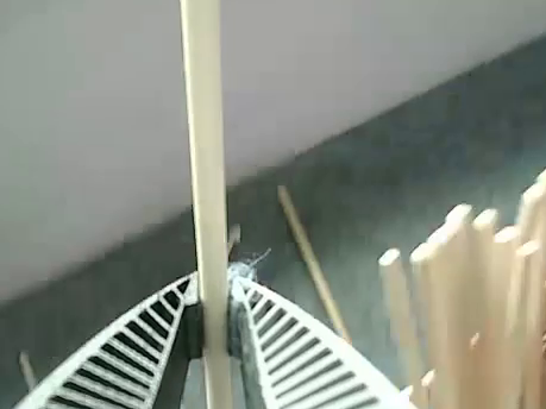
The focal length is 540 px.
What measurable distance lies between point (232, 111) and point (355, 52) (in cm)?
10.2

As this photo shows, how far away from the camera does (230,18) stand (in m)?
0.34

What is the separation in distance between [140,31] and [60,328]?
0.790 ft

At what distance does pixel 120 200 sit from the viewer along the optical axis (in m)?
0.44

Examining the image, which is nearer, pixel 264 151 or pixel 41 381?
pixel 41 381

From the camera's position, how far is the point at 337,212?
42.1 centimetres

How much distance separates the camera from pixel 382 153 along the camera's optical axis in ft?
1.44

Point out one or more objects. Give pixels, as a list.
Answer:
- wooden chopstick [204, 133]

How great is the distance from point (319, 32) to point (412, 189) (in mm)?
137

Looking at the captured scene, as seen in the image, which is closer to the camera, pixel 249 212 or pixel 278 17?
pixel 278 17

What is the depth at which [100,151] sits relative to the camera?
0.39 meters

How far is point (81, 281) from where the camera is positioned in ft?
1.43

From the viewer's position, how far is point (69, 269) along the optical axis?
44.5 cm

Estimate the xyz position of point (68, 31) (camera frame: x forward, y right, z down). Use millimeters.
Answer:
(307, -119, -101)

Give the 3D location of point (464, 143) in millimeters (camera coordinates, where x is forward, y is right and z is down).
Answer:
(429, 148, -47)

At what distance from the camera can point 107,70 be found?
33.9 centimetres

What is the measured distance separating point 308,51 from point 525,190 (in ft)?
0.60

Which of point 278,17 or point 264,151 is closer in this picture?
point 278,17
